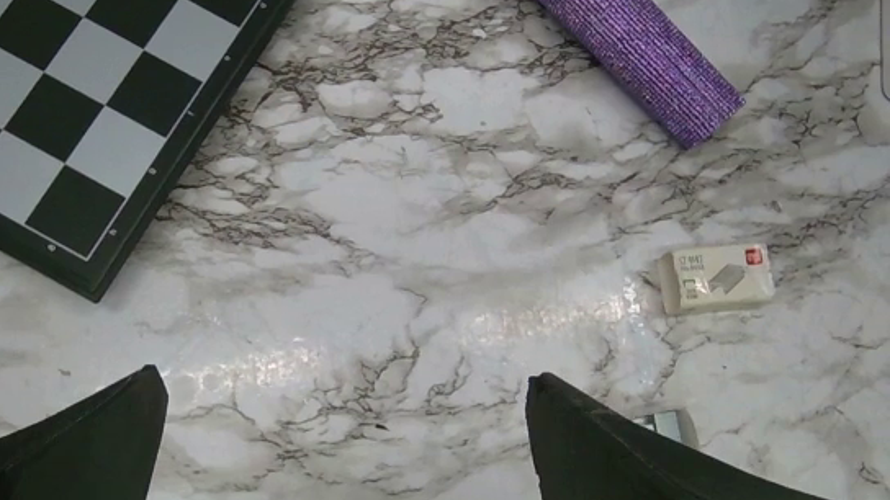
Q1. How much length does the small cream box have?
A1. 57 millimetres

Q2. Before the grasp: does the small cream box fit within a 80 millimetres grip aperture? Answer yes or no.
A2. yes

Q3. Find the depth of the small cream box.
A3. 330 millimetres

